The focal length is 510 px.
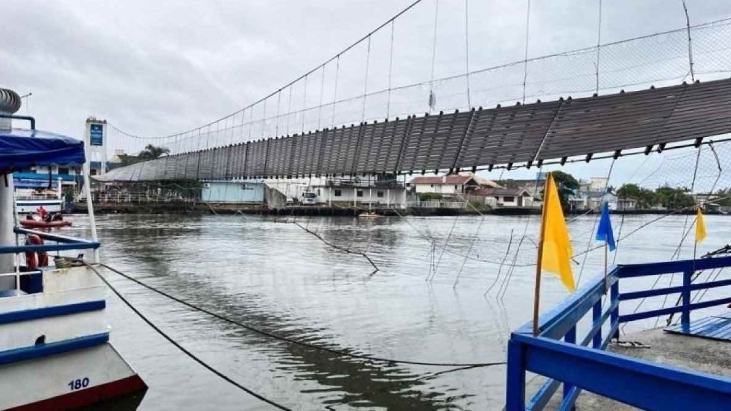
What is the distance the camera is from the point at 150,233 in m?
42.9

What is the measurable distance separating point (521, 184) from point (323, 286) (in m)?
61.1

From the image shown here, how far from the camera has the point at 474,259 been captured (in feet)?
88.2

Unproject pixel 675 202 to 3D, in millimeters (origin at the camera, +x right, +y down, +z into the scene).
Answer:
(7130, -64, 11740)

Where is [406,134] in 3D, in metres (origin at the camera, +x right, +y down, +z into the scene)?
(1.04, -1.82, 12.95)

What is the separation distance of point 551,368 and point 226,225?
5767 cm

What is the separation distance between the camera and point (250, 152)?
2243 centimetres

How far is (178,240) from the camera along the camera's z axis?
38.2m

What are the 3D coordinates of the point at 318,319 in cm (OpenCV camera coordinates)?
(-128, 311, 1383)

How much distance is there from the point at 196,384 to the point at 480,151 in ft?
23.7

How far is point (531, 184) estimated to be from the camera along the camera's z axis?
2425 inches

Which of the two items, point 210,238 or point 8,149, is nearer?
point 8,149

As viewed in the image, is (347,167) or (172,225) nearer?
(347,167)

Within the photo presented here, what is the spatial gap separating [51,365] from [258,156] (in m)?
15.5

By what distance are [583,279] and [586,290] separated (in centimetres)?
1999

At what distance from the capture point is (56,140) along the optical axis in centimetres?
697

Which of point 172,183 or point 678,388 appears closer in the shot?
point 678,388

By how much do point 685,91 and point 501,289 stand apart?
12.2 m

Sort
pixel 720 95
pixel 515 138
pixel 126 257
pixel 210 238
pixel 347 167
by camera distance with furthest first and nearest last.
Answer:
1. pixel 210 238
2. pixel 126 257
3. pixel 347 167
4. pixel 515 138
5. pixel 720 95

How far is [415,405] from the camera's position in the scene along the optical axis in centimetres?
808

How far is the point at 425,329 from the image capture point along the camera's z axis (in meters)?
13.0

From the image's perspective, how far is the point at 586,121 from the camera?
31.2 feet

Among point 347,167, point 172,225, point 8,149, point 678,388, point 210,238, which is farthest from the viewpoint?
point 172,225
